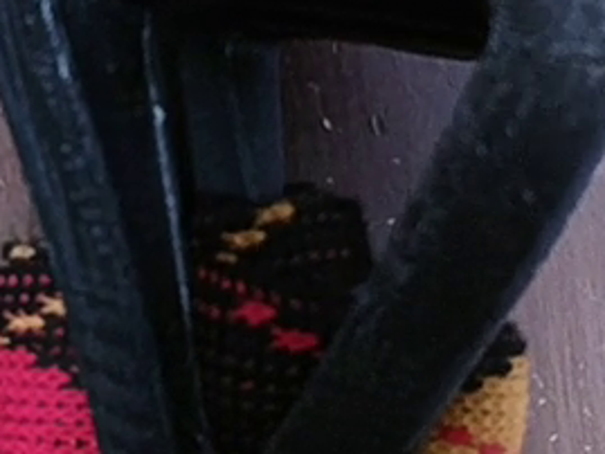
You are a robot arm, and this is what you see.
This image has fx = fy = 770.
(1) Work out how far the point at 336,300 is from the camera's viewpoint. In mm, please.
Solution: 74 millimetres
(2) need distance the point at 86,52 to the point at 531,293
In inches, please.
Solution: 4 inches
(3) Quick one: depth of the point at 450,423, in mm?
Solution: 67 millimetres
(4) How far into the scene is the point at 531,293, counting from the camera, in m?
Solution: 0.14 metres
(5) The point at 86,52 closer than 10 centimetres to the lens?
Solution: yep
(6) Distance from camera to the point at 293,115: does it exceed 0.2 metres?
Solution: nope
